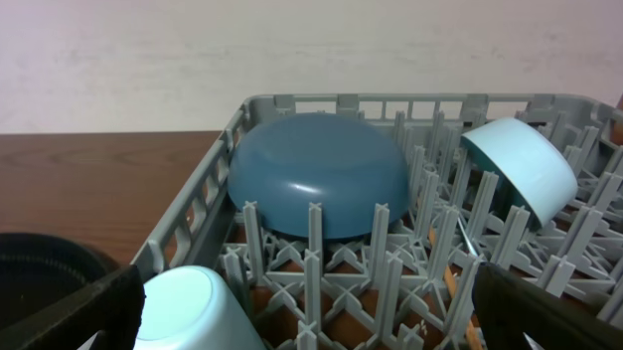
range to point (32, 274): 315 mm
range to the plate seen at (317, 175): 288 mm
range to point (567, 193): 288 mm
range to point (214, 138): 590 mm
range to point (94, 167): 507 mm
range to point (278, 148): 320 mm
